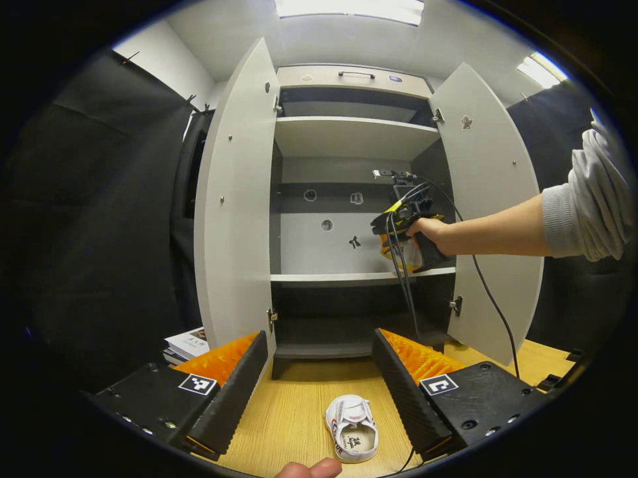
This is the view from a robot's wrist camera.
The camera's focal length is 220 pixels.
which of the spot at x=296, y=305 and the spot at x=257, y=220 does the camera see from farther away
The spot at x=296, y=305.
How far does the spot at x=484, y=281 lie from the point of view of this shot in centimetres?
31.8 centimeters.
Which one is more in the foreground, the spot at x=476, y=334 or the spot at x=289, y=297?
The spot at x=476, y=334.
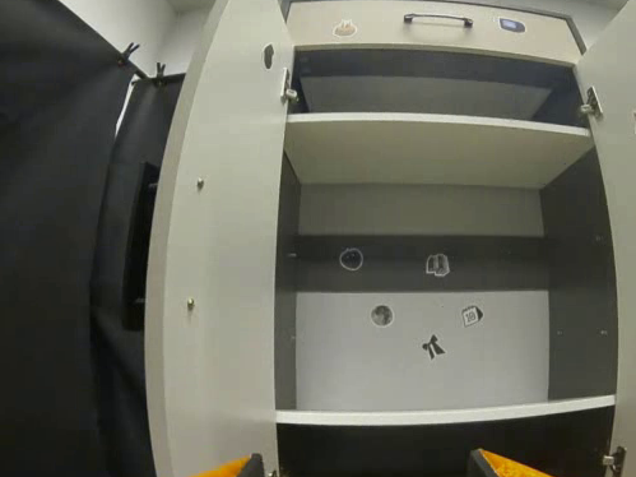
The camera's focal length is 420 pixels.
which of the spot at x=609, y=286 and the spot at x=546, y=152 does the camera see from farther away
The spot at x=546, y=152.
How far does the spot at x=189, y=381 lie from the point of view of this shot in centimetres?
24.8 centimeters.
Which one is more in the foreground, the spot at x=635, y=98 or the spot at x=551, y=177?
The spot at x=635, y=98.
